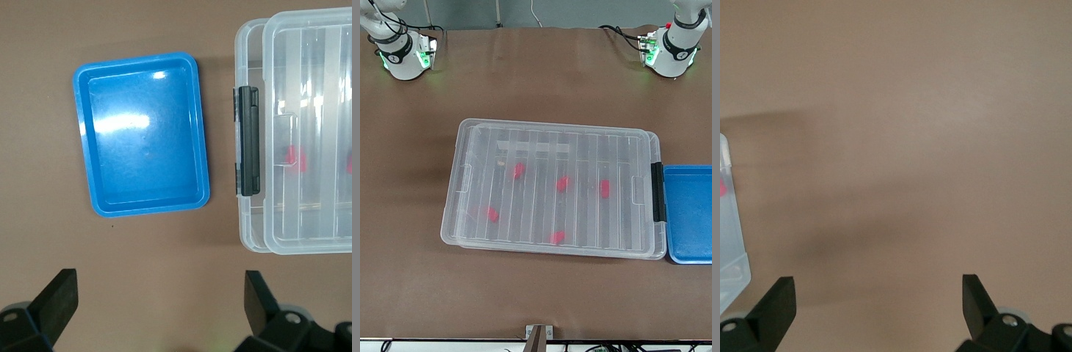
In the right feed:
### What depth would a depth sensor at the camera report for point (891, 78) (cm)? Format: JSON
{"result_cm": 55.2}

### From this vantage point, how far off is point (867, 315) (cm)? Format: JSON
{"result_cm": 60.8}

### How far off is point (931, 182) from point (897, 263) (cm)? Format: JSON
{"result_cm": 18.2}

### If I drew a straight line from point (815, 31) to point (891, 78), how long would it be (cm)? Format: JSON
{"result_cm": 17.6}

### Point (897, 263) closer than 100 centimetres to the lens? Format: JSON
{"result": true}

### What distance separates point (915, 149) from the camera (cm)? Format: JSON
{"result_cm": 56.3}

